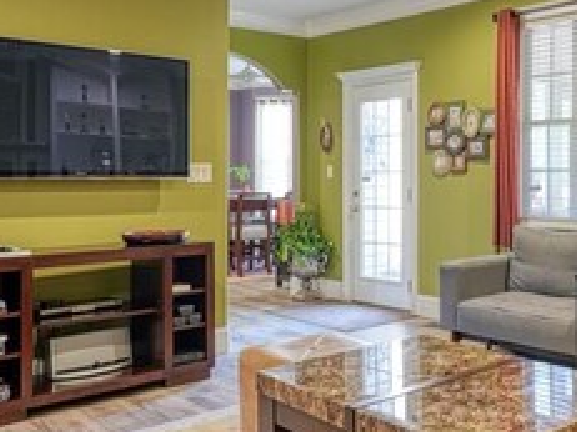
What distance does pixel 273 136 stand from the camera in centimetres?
1260

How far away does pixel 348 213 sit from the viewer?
7181mm

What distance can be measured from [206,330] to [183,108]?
56.5 inches

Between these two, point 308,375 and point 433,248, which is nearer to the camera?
point 308,375

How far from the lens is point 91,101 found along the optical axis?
4821mm

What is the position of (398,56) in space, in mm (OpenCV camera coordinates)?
(971, -1401, 6488)

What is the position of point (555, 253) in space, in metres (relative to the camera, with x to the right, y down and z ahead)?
(1.69, 0.25, 4.56)

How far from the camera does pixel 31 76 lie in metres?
4.65

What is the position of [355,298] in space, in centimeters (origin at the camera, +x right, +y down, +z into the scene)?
(67, 77, 718)

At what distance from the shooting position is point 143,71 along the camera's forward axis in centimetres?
499

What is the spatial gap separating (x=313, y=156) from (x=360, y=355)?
4747mm

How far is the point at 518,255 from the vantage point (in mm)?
4846

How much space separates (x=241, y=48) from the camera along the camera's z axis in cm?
726

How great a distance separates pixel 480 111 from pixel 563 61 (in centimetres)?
83

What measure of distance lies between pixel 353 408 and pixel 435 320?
3889 millimetres

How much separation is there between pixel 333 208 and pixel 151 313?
3014 mm

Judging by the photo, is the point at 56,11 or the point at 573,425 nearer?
the point at 573,425

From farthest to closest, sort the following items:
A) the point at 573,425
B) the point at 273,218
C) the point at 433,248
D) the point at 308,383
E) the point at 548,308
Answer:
1. the point at 273,218
2. the point at 433,248
3. the point at 548,308
4. the point at 308,383
5. the point at 573,425

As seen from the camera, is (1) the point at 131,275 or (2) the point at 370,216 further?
(2) the point at 370,216

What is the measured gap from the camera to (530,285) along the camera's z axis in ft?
15.3

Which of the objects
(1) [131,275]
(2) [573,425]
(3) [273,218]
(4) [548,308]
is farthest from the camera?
(3) [273,218]

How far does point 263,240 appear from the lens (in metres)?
9.95

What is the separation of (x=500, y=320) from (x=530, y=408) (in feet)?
7.12
